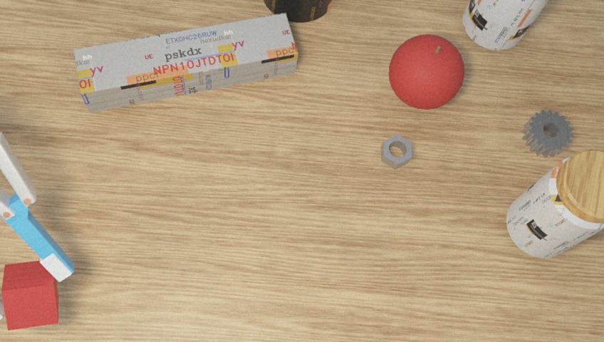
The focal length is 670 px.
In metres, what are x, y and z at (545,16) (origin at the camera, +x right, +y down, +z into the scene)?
(0.253, -0.161, 0.693)

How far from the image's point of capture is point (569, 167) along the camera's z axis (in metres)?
0.50

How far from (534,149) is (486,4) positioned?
0.14 meters

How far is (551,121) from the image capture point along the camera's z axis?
2.057 feet

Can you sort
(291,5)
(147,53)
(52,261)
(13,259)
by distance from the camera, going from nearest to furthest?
(52,261), (13,259), (147,53), (291,5)

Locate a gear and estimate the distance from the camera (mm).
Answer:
(553,128), 632 mm

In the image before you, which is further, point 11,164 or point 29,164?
point 29,164

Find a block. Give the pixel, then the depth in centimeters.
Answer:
[29, 296], 43.6 centimeters

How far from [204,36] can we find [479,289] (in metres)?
0.33

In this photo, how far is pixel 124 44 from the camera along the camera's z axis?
0.59 m

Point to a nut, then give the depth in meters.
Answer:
[398, 144], 0.614 meters

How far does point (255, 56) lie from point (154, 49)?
3.53 inches

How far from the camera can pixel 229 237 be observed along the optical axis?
0.57 m

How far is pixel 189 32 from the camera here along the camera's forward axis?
601 mm

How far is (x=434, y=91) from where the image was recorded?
0.59m

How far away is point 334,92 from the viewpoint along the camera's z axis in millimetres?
636

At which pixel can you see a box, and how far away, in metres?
(185,62), 0.590 metres

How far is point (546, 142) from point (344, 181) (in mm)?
192

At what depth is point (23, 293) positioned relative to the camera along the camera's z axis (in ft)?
1.42

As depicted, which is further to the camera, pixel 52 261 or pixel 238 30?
pixel 238 30

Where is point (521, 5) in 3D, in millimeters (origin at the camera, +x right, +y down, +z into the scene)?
(196, -148, 596)
